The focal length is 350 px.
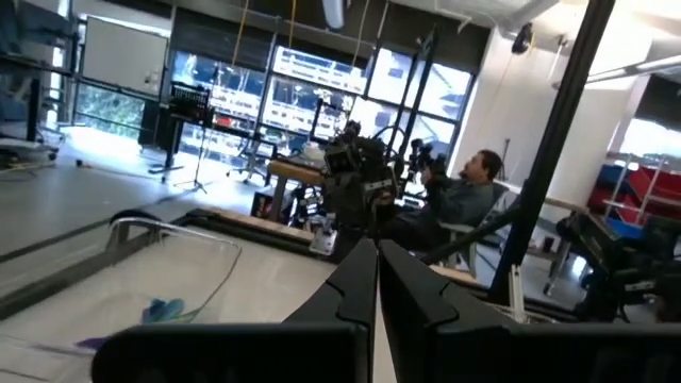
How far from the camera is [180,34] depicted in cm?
368.8

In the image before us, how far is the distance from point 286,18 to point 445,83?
188.6 cm

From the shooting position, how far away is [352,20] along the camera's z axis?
382.0cm

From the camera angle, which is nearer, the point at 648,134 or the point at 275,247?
the point at 275,247

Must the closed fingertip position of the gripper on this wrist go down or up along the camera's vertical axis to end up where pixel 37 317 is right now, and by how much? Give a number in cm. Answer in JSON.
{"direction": "down", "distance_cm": 11.7}

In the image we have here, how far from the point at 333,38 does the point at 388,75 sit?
2.418 ft

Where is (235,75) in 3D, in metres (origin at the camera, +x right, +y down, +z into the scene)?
(-1.173, -1.300, 3.739)

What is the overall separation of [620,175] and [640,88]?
0.920 meters

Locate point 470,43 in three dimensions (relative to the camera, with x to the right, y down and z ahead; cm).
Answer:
(140.2, -166.4, 376.6)

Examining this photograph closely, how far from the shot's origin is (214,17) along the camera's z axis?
12.118 ft

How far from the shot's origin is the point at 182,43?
145.49 inches

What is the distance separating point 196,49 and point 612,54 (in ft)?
13.609

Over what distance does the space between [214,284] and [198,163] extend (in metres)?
3.368

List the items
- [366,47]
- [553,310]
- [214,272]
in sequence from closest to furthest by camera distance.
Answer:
[214,272]
[553,310]
[366,47]

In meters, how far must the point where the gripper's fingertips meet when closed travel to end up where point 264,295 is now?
0.532

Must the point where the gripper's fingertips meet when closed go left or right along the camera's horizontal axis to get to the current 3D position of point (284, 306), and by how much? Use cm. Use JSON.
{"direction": "left", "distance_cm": 11.0}

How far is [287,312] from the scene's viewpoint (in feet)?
1.875

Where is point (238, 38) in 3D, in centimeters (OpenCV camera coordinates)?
(-113.0, -168.0, 370.2)

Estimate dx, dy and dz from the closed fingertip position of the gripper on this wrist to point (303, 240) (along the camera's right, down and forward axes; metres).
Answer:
(-0.106, 0.094, 0.725)

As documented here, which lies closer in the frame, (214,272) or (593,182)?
(214,272)

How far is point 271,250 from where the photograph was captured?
787 mm

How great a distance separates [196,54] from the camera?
3.713 m

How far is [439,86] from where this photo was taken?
12.390 ft

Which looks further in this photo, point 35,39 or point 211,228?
point 35,39

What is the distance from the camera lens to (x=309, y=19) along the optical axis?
12.489 ft

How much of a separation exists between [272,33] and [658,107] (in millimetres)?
4035

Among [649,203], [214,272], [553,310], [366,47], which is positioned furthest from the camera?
[366,47]
